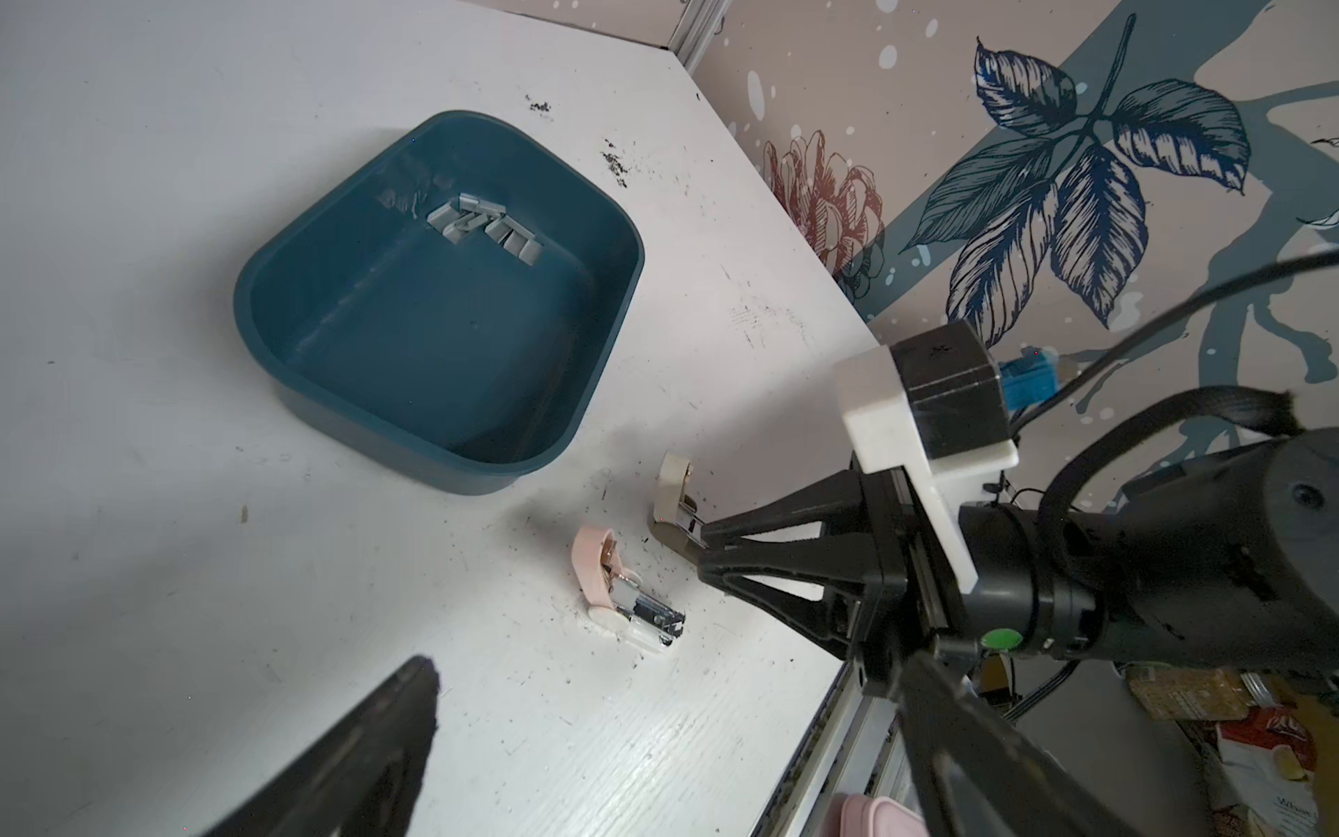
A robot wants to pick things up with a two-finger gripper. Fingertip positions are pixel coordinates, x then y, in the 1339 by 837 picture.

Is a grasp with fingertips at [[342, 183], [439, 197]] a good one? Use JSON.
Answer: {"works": false, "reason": "off_balance"}

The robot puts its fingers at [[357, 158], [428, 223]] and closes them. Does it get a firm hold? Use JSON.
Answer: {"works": true}

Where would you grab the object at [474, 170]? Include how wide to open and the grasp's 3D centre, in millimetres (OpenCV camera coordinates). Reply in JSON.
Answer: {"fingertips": [[553, 346], [622, 392]], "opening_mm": 55, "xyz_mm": [-53, -24, 322]}

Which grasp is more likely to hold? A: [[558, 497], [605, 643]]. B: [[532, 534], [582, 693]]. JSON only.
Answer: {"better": "A", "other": "misses"}

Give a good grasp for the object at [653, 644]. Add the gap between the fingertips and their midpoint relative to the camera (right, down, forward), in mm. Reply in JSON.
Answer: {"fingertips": [[549, 618], [634, 527]], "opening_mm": 71, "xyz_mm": [-40, 84, 265]}

